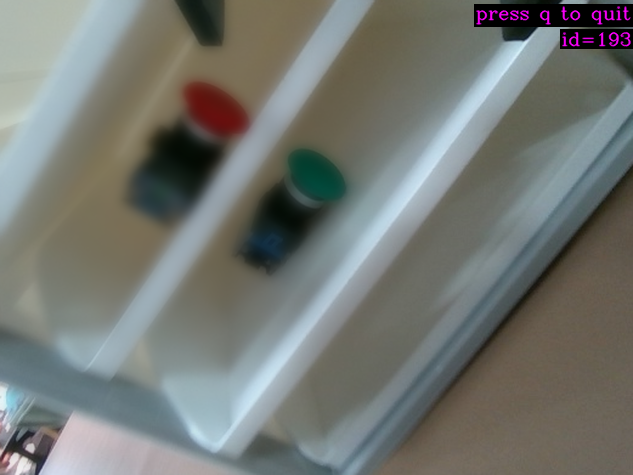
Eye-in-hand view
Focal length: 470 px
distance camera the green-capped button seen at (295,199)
26.4 cm
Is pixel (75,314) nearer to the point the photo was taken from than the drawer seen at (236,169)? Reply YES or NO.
NO
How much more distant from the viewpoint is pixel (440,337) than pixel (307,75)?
6.6 cm
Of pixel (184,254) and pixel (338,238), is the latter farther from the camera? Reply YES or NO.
YES
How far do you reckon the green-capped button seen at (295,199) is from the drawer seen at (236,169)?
8.3 cm
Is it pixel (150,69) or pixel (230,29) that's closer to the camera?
pixel (150,69)
